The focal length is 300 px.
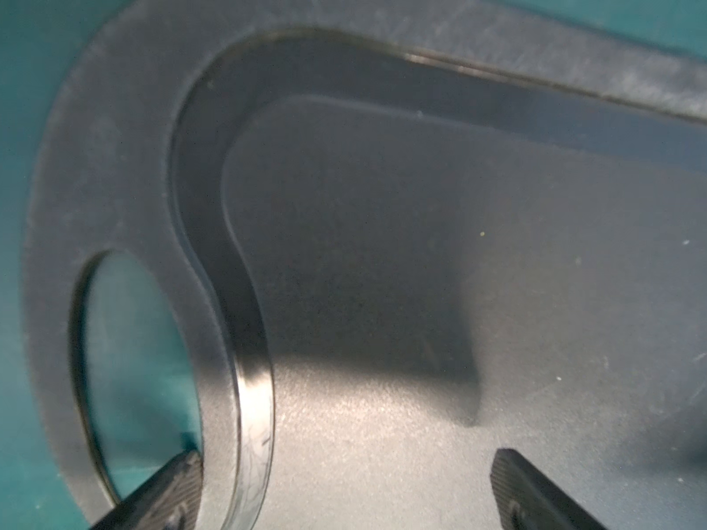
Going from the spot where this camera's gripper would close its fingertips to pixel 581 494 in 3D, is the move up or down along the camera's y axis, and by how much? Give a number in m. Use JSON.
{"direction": "down", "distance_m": 0.033}

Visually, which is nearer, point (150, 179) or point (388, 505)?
point (150, 179)

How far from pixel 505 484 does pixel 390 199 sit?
0.293ft

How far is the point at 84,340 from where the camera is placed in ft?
0.243

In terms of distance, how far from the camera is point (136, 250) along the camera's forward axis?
70mm

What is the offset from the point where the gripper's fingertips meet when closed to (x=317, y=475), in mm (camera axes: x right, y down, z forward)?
(-12, 12, 4)

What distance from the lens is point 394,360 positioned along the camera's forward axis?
0.283ft

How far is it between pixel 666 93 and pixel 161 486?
0.150 meters

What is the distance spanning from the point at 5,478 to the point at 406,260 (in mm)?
127

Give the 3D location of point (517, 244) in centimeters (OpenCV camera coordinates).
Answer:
(4.5, -0.5, 8.1)

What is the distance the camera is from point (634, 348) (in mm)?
95

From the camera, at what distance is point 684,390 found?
0.343 feet

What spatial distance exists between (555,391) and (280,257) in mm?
97

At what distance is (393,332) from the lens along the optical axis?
0.275ft

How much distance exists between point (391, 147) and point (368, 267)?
28mm

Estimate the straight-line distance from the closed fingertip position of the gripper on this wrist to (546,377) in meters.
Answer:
0.066

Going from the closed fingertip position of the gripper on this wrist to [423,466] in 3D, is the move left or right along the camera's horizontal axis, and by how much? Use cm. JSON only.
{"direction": "right", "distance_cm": 2.5}

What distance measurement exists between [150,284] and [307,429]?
0.059m

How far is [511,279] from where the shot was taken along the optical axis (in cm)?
8.3

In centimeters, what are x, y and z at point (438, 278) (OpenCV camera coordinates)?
(2.3, 0.4, 8.1)

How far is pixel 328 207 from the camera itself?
0.243ft

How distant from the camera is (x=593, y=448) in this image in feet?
0.356

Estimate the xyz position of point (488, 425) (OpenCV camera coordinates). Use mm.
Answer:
(46, 51, 98)

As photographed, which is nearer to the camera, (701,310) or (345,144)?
(345,144)
